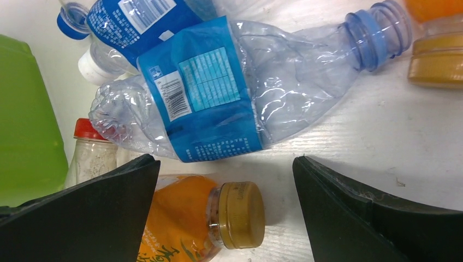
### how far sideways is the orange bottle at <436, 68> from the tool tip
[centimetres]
Just about 9.2 centimetres right.

